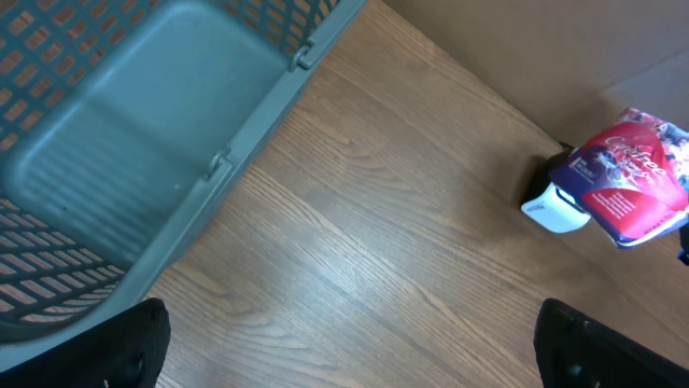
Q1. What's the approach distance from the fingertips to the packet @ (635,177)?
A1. 27.8 centimeters

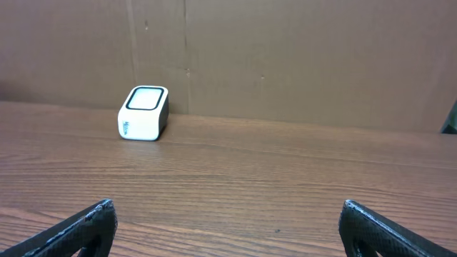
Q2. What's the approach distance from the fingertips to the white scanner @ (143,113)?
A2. 38.6 centimeters

